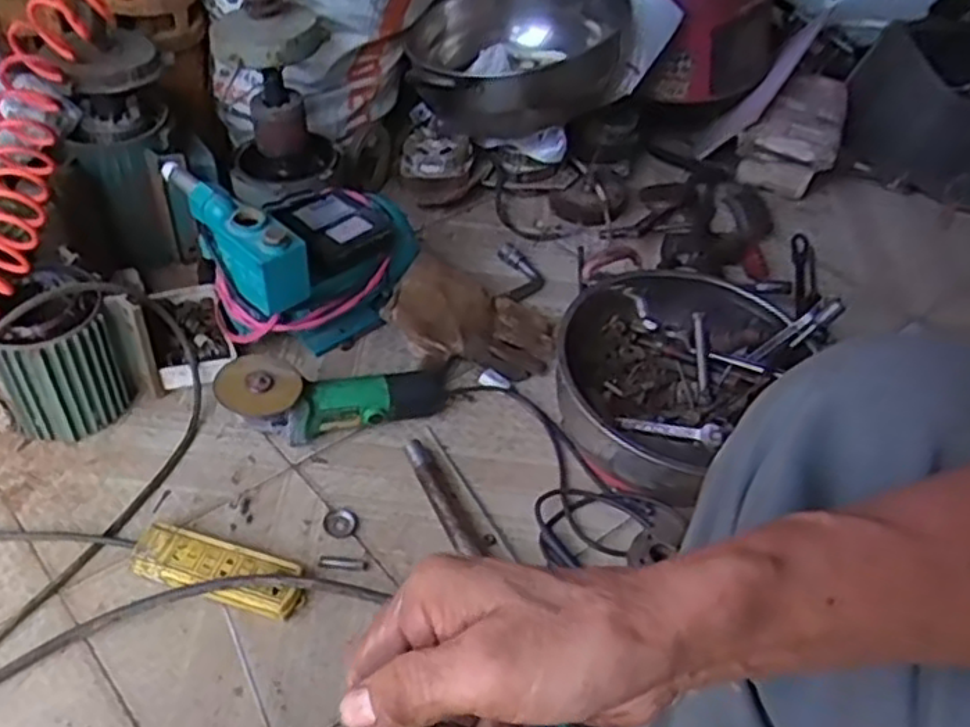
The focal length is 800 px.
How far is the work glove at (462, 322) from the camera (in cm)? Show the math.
Edge pixels: (398, 285), (546, 369)
Actual span ≈ 23.5 cm
Span in the image = √((546 − 398)² + (369 − 285)²) = 170 px
Depth = focal length × actual span ÷ span in the image = 800 × 23.5 ÷ 170 = 110.6 cm
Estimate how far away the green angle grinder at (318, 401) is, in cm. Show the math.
Edge pixels: (214, 394), (444, 409)
Actual span ≈ 28.4 cm
Span in the image = √((444 − 214)² + (409 − 394)²) = 230 px
Depth = focal length × actual span ÷ span in the image = 800 × 28.4 ÷ 230 = 98.8 cm
